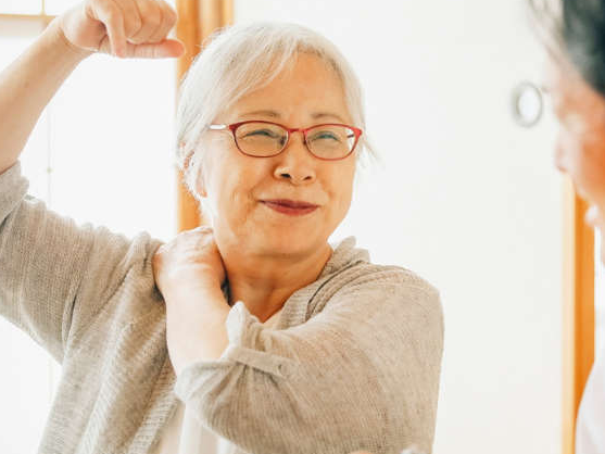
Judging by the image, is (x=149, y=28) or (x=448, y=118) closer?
(x=149, y=28)

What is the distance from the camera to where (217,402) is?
1.08 metres

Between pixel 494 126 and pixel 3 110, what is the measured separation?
1.64 meters

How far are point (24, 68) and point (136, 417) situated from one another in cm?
57

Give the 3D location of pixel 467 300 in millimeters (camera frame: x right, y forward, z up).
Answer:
(542, 2710, -241)

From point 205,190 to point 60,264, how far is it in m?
0.26

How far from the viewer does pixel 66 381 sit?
143 cm

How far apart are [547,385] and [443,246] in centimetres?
55

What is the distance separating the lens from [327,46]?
4.58 feet

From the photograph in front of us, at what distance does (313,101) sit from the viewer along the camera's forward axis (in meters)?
1.36

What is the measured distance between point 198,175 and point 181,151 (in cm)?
5

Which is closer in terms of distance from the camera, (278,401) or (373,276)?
(278,401)

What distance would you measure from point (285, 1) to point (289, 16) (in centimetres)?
5

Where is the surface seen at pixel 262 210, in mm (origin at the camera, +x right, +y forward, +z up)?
(-62, 1351, 27)

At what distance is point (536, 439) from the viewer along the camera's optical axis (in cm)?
258

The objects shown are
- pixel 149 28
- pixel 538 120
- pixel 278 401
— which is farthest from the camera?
pixel 538 120

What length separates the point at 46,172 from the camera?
8.82 ft

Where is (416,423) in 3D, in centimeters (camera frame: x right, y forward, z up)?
(16, 118, -28)

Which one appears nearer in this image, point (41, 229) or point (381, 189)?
point (41, 229)

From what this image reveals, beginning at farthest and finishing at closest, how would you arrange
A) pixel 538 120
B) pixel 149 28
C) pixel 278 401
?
1. pixel 538 120
2. pixel 149 28
3. pixel 278 401

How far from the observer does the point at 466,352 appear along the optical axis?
2.74m

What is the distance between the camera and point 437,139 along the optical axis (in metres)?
2.71

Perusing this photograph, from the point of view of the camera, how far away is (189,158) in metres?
1.49
